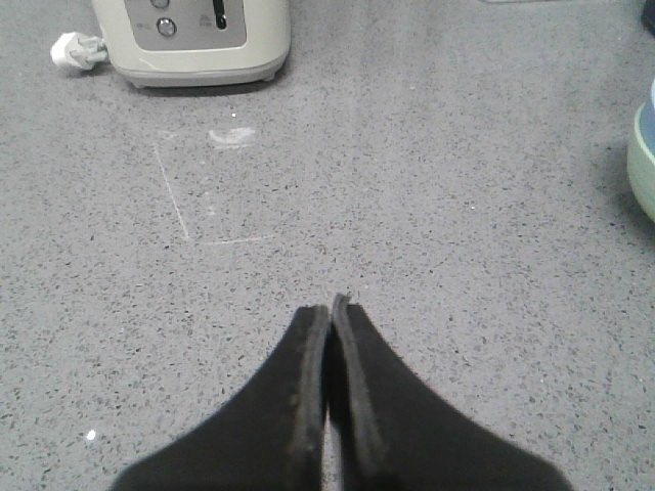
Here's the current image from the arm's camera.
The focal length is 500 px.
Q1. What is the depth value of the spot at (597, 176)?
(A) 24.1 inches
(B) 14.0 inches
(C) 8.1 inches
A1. B

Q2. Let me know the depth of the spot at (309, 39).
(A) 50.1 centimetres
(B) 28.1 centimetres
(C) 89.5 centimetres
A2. A

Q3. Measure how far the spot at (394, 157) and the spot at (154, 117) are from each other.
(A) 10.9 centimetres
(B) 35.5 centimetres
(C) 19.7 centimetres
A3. C

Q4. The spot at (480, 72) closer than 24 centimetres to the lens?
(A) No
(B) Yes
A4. A

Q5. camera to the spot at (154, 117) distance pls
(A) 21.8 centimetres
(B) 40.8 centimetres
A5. B

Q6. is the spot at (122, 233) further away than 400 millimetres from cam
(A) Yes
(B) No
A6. B

